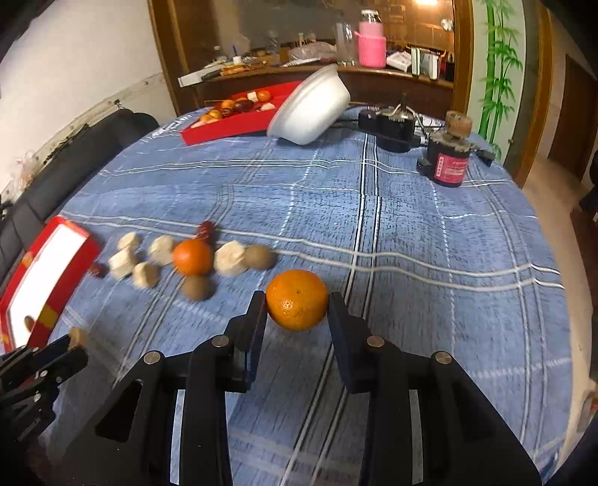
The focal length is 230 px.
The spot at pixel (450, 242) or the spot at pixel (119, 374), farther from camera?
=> the spot at pixel (450, 242)
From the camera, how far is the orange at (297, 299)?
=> 4.2 inches
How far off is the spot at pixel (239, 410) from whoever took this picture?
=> 4.4 inches
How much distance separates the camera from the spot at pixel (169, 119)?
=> 49.5 inches
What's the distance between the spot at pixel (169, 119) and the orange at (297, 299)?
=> 67.0 inches
